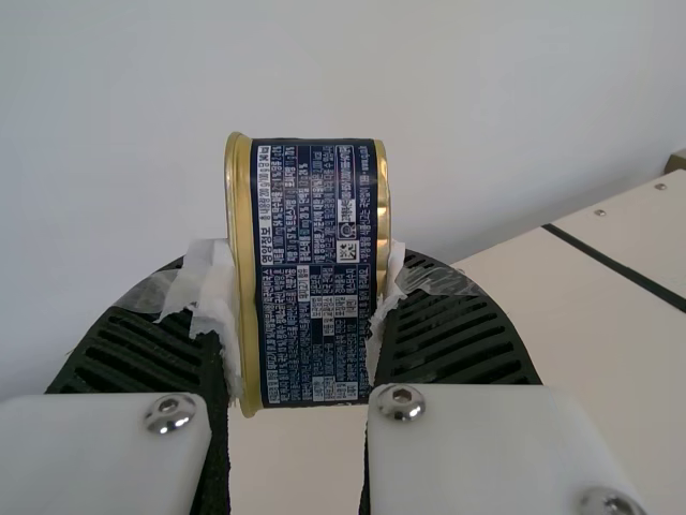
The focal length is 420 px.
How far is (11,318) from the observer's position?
35.9 centimetres

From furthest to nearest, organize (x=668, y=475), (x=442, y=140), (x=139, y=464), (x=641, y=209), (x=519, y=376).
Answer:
(x=641, y=209)
(x=442, y=140)
(x=668, y=475)
(x=519, y=376)
(x=139, y=464)

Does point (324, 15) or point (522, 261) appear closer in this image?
point (324, 15)

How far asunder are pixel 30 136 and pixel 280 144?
28.8 centimetres

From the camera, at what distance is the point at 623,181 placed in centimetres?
70.7

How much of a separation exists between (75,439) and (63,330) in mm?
396

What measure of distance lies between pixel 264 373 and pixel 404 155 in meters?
0.39

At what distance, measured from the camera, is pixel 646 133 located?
0.66 metres

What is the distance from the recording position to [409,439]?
0.06 meters

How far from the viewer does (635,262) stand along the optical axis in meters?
0.50

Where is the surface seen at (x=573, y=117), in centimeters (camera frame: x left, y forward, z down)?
(-31.1, 55.9, -17.8)

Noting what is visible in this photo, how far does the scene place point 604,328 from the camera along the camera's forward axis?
1.422 ft

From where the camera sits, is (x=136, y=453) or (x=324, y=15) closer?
(x=136, y=453)

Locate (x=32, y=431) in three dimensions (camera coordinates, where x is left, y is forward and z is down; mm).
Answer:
(48, 63, 28)

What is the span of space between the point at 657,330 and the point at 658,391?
0.256ft

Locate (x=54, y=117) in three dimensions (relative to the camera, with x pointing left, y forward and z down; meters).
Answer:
(0.213, 0.305, -0.097)

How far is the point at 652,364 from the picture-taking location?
0.40 meters

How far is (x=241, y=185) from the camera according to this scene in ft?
0.37

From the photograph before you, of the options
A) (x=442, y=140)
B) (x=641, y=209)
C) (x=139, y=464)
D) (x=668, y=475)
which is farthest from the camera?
(x=641, y=209)

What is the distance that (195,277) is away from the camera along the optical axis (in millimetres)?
108

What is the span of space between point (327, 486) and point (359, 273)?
10.88 inches

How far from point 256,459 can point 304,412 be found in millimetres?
56

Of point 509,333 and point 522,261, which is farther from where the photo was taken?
point 522,261
